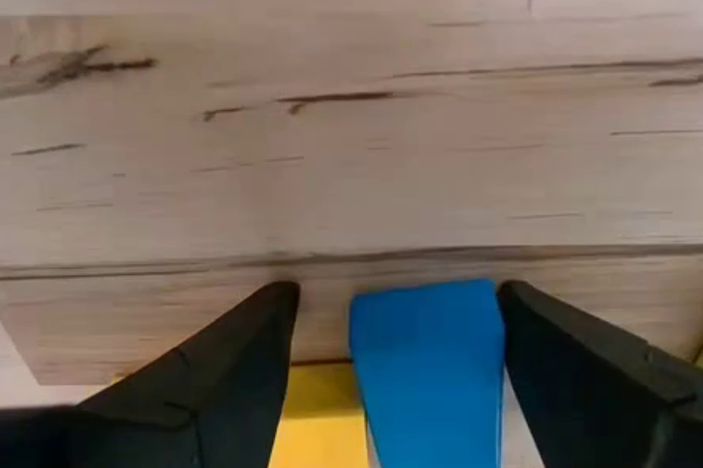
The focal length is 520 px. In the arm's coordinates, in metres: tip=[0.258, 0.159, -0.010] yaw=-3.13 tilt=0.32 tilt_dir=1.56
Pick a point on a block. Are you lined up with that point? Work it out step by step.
Block: at (425, 330)
Where the gripper would land: (403, 302)
Offset right in the image ~ 0.003 m
Offset up in the image ~ 0.004 m
Image right, in the arm's axes = (cos(yaw), sin(yaw)) = (cos(-3.13), sin(-3.13)) = (-1.000, -0.012)
Image up, in the arm's axes = (-sin(yaw), cos(yaw)) = (0.012, -1.000)
Move = offset right * image right + offset up * image up = 0.003 * (-1.000, -0.012) + 0.004 * (0.012, -1.000) = (-0.003, -0.004) m
Target = tip + move = (0.258, 0.159) + (-0.003, -0.004) = (0.255, 0.155) m
Length of the move = sqrt((-0.003)**2 + (-0.004)**2) = 0.005 m
Lined up (within 0.02 m)? 0.005 < 0.02, so yes
